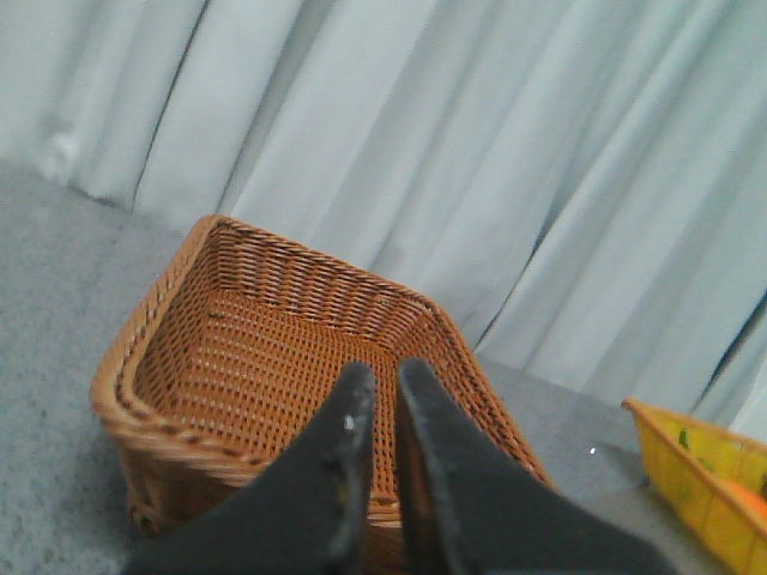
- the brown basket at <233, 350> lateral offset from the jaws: Left by 10.6cm.
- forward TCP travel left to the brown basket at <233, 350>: 28.6cm.
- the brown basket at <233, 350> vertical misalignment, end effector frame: Down by 13.9cm.
